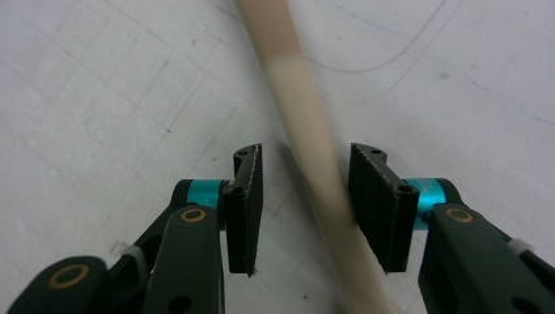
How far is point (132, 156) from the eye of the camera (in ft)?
0.41

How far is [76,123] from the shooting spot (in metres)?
0.13

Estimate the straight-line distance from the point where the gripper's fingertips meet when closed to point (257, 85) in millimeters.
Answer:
40

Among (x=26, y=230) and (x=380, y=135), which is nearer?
(x=380, y=135)

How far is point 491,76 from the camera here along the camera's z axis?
101mm

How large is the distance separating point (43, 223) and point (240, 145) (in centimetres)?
10.2

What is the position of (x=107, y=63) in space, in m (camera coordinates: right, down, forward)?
(-0.078, -0.043, 0.130)

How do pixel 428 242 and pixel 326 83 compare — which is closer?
pixel 428 242

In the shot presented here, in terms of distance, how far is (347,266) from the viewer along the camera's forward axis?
8.8cm

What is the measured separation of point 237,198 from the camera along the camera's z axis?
0.222ft

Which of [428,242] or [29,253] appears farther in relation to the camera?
[29,253]

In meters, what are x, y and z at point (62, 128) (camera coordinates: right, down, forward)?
(-0.102, -0.013, 0.133)

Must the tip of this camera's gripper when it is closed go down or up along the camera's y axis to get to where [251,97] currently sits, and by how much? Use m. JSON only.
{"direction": "up", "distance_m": 0.031}

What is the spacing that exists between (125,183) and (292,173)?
0.245 feet

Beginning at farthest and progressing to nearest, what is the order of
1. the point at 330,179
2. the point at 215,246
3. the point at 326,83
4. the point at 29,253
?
1. the point at 29,253
2. the point at 326,83
3. the point at 330,179
4. the point at 215,246

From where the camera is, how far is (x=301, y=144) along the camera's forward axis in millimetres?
110

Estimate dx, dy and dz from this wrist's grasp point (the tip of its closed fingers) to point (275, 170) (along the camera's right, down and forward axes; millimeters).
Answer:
(-10, -1, 1)

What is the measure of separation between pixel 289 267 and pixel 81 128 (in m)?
0.11

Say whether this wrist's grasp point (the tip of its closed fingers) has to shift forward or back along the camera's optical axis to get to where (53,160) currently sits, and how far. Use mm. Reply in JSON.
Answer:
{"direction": "forward", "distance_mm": 21}

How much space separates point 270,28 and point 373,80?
4.6 cm

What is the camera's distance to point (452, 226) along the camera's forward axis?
0.204 ft

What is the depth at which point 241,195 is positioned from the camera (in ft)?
0.22

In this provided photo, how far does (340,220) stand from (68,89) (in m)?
0.14

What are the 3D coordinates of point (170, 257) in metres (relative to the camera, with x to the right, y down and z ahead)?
(-0.021, 0.020, 0.055)

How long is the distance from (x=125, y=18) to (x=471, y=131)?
0.15 meters

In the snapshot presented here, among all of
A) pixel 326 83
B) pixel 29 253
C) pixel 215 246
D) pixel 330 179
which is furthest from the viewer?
pixel 29 253

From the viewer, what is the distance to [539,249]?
0.313 ft
